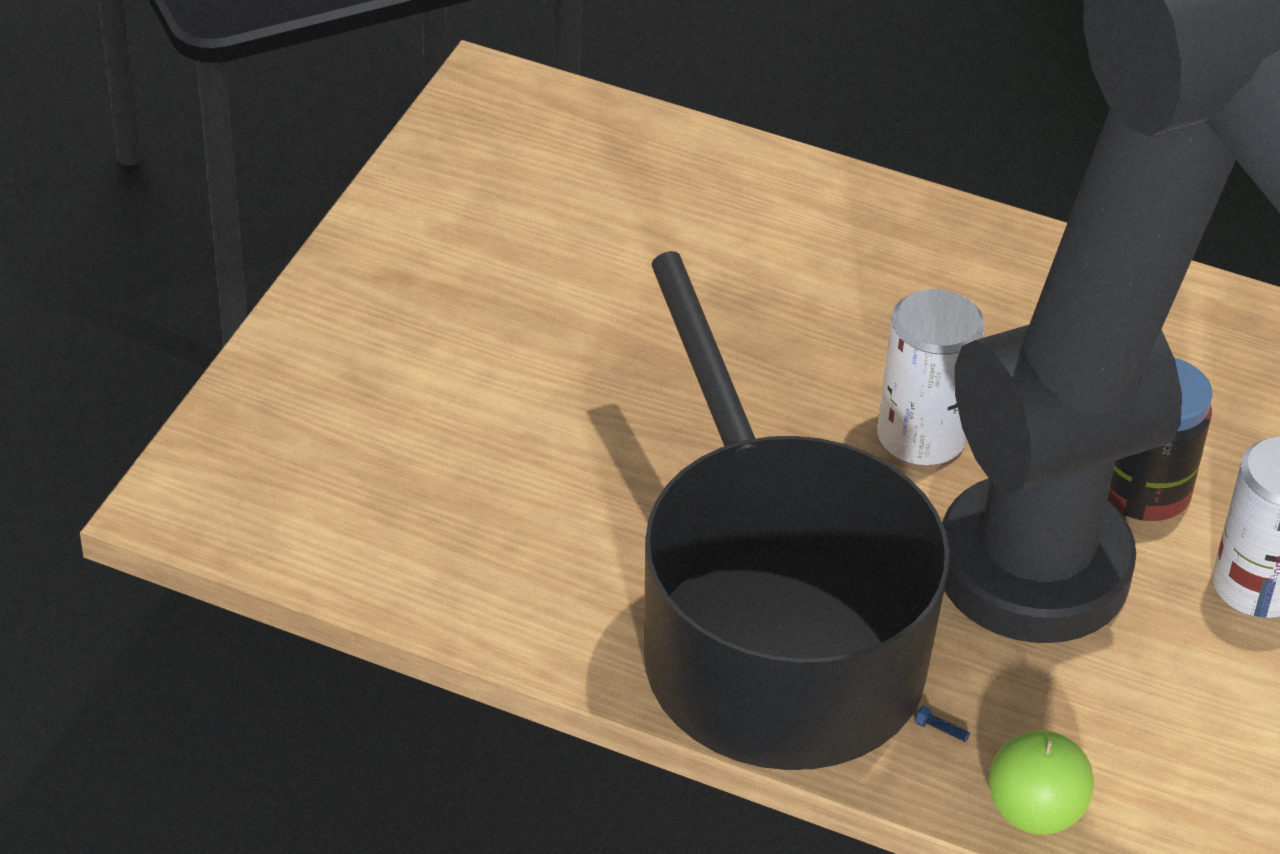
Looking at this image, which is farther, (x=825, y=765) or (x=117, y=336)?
(x=117, y=336)

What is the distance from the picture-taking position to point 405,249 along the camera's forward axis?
2.307 m

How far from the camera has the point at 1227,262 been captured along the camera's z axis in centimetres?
336.6

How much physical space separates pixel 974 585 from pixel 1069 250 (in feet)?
1.020

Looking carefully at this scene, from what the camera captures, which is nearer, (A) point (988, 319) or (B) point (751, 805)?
(A) point (988, 319)

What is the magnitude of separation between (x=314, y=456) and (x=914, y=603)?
44.9 centimetres

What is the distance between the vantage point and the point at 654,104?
8.004 feet

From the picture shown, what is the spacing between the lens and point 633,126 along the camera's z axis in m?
2.419

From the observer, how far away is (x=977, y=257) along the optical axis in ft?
7.618

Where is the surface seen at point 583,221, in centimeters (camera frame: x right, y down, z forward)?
(-4.4, -16.2, 233.6)

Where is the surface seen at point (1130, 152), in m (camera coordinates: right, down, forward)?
(0.284, -0.159, 1.716)

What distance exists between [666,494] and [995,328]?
40.1cm

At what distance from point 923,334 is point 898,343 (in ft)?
0.065

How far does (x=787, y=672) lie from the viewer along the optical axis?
6.195 ft

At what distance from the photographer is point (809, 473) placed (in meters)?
2.038

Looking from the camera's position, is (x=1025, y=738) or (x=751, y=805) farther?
(x=751, y=805)

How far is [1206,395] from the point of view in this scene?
6.788ft

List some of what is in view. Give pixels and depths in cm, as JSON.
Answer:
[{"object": "can", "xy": [925, 376], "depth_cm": 209.3}]
